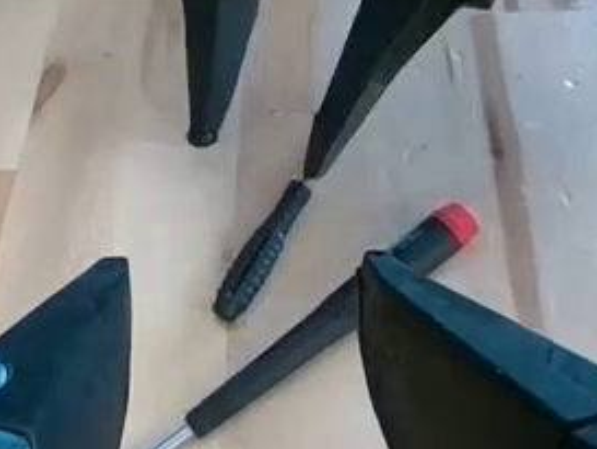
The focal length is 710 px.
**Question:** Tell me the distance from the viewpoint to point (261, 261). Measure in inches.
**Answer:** 9.4 in

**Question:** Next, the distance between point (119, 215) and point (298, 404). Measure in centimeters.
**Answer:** 9.2 cm

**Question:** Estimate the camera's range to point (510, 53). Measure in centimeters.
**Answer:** 28.4 cm

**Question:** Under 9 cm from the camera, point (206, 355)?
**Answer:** no

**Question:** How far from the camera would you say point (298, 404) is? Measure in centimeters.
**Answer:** 22.3 cm

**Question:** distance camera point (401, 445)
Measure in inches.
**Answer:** 3.7 in

